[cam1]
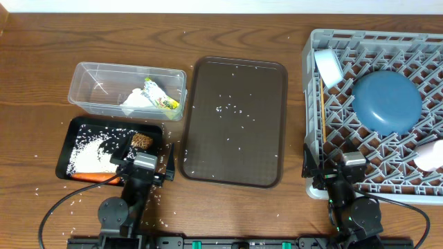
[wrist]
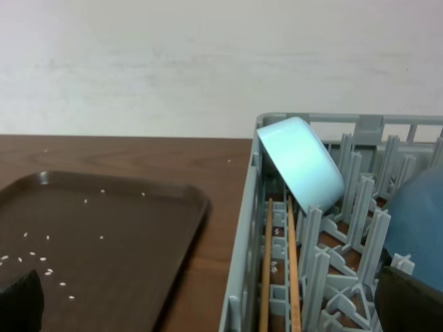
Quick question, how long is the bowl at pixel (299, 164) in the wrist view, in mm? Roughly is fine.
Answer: Roughly 99 millimetres
